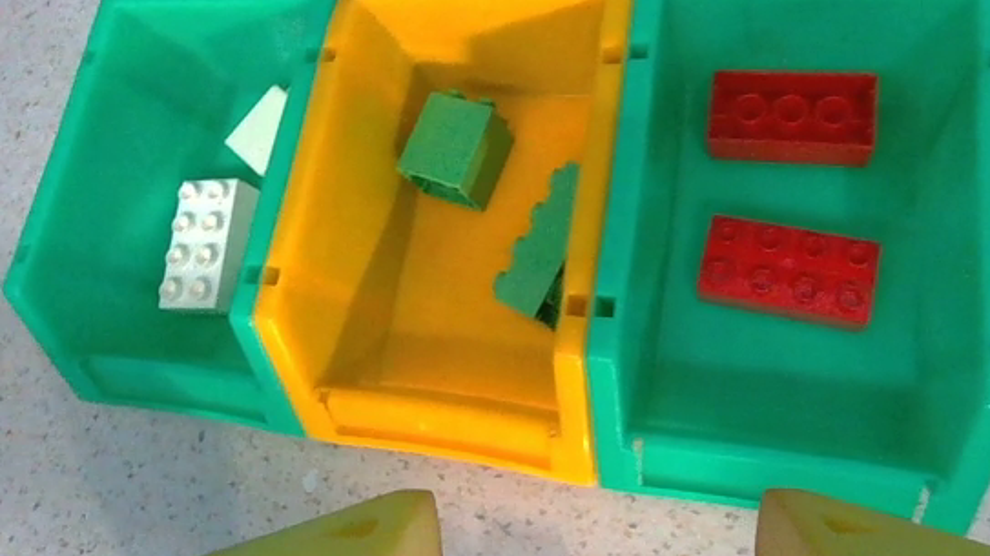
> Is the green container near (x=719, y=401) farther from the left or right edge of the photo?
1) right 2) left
2)
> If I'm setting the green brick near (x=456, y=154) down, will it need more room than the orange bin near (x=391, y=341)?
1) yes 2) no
2)
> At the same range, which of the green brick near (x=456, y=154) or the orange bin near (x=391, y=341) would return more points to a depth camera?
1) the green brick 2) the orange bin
2)
